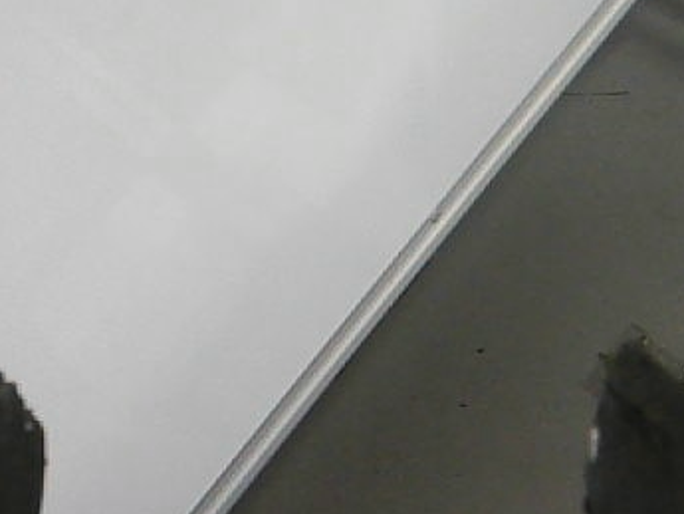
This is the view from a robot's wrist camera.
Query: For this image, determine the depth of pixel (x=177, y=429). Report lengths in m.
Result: 0.435
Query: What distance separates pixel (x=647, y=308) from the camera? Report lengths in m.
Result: 1.139
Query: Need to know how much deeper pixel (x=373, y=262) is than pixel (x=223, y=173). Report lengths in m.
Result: 0.069
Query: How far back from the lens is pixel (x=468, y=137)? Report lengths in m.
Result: 0.493
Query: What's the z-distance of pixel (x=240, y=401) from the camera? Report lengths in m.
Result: 0.454
